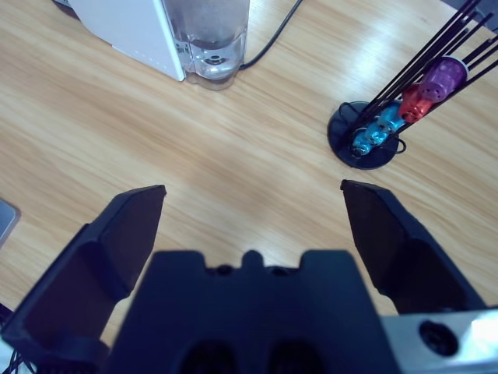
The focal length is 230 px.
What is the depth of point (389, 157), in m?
0.348
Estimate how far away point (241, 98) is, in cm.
35.6
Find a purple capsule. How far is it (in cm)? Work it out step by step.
Pixel: (448, 72)
Opposite edges: (431, 68), (453, 90)
Size in the image = √((453 - 431)² + (90 - 68)²) = 31 px
Physical size ≈ 2.7 cm
Depth = focal length · physical size / size in the image = 230 · 2.7 / 31 = 20.0 cm
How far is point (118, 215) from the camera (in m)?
0.079
